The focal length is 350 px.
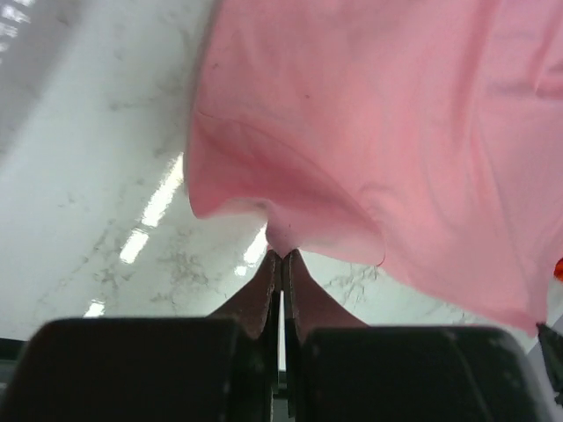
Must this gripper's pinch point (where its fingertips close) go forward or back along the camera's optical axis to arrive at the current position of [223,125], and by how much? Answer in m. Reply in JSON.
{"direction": "forward", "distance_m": 0.051}

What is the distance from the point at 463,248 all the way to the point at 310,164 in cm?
23.7

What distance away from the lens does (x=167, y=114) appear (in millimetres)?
182

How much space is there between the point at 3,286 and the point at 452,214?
35.6 cm

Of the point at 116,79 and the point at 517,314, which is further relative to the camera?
the point at 517,314

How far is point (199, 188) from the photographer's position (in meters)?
0.208

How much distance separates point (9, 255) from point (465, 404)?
21.9 centimetres

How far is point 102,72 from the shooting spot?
160 mm

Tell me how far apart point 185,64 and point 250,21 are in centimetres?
4.2

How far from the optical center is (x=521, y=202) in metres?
0.389

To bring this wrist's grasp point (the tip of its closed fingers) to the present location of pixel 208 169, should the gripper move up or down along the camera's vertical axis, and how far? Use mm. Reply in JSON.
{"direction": "up", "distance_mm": 44}

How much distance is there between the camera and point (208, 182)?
20.9cm

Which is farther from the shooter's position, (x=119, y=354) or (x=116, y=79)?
(x=116, y=79)

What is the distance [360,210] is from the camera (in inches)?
11.22

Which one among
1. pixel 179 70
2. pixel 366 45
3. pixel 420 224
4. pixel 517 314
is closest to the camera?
pixel 179 70

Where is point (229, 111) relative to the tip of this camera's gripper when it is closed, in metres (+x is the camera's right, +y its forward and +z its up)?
(-0.031, 0.049, 0.077)

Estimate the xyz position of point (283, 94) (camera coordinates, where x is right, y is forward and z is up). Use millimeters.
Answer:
(-2, 210, 72)

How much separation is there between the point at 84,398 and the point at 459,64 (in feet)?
0.982

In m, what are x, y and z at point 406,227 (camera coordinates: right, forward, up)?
(0.112, 0.320, -0.014)

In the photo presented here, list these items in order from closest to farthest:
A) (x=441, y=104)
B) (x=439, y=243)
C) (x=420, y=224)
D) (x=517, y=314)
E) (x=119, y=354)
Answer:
(x=119, y=354)
(x=441, y=104)
(x=420, y=224)
(x=439, y=243)
(x=517, y=314)

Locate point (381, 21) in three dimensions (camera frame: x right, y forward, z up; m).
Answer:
(0.059, 0.213, 0.119)

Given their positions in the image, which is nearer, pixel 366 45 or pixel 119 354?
pixel 119 354

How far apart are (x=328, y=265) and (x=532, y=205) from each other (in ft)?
0.922

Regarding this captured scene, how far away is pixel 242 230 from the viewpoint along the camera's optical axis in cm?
23.8

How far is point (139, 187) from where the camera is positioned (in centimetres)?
19.3

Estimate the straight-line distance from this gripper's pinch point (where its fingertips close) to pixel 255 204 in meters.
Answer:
0.087

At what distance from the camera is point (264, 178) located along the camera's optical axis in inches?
8.94
